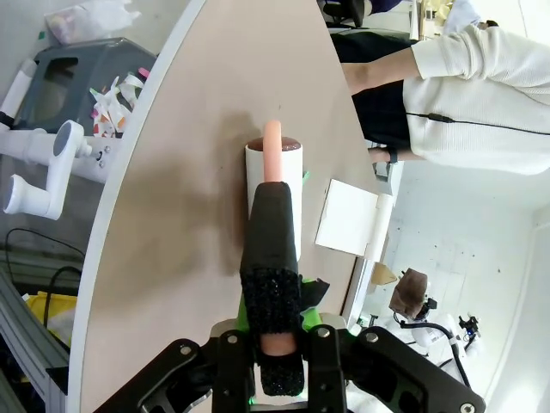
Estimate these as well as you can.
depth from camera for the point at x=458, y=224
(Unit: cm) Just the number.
391.1
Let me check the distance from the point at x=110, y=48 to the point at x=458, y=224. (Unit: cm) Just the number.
446.4
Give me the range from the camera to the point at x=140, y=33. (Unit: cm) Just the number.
82.8
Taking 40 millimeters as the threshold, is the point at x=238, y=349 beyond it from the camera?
yes
